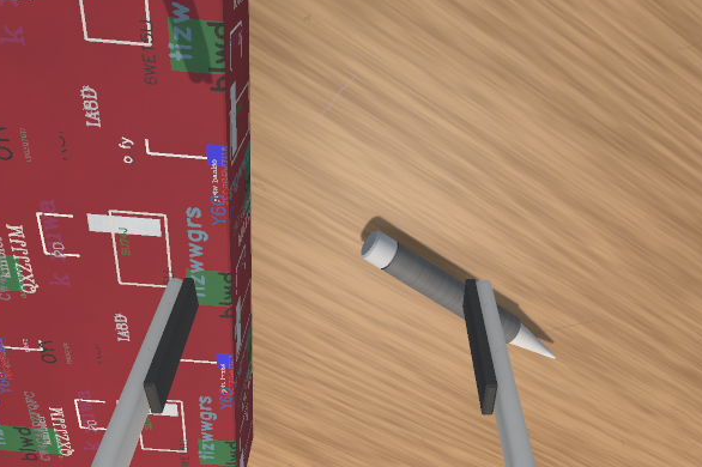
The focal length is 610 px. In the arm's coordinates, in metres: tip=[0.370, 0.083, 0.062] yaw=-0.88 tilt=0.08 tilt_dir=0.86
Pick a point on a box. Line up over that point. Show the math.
Box: pixel (116, 180)
Going straight down, the gripper lands at: (348, 131)
Error right in the picture ≈ -0.077 m
Error up in the picture ≈ -0.001 m
Picture right, in the arm's axes = (cos(yaw), sin(yaw)) = (cos(-0.88), sin(-0.88)) = (0.637, -0.771)
Picture up, in the arm's axes = (-sin(yaw), cos(yaw)) = (0.771, 0.637)
Move = error right × picture right + error up × picture up = -0.077 × (0.637, -0.771) + (-0.001) × (0.771, 0.637) = (-0.050, 0.059) m
Target = tip + move = (0.370, 0.083) + (-0.050, 0.059) = (0.320, 0.142) m
Length of the move = √((-0.050)² + 0.059²) = 0.077 m
Lined up before moving (within 0.02 m)? 0.077 ≥ 0.02, so no
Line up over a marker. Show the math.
Marker: pixel (439, 286)
Going straight down, the gripper lands at: (348, 131)
Error right in the picture ≈ 0.039 m
Error up in the picture ≈ -0.067 m
Picture right, in the arm's axes = (cos(yaw), sin(yaw)) = (cos(-0.88), sin(-0.88)) = (0.637, -0.771)
Picture up, in the arm's axes = (-sin(yaw), cos(yaw)) = (0.771, 0.637)
Move = error right × picture right + error up × picture up = 0.039 × (0.637, -0.771) + (-0.067) × (0.771, 0.637) = (-0.027, -0.073) m
Target = tip + move = (0.370, 0.083) + (-0.027, -0.073) = (0.343, 0.010) m
Length of the move = √((-0.027)² + (-0.073)²) = 0.078 m
Lined up before moving (within 0.02 m)? 0.078 ≥ 0.02, so no
